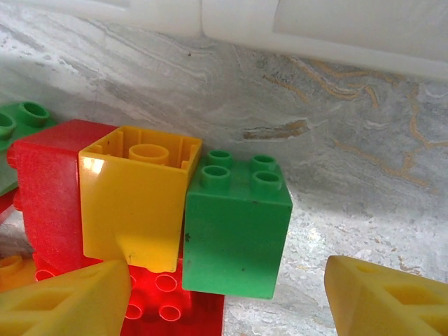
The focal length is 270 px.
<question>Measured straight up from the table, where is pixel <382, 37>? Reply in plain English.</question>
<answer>Its height is 3.7cm.</answer>
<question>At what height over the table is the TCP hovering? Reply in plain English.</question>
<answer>The drop is 2.9cm.</answer>
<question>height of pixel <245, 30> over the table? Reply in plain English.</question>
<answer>Its height is 3.4cm.</answer>
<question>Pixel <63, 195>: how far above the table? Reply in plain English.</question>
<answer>It's 3.1cm up.</answer>
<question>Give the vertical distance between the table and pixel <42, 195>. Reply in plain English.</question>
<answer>It's 3.1cm up.</answer>
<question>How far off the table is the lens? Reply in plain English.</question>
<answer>It's 10.2cm up.</answer>
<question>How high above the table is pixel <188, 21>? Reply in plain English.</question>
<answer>Its height is 3.4cm.</answer>
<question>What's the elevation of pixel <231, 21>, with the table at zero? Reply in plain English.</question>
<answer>It's 3.6cm up.</answer>
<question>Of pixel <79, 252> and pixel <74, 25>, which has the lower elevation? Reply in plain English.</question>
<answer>Pixel <74, 25> is lower.</answer>
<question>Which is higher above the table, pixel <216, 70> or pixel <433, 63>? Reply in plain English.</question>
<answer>It's pixel <433, 63>.</answer>
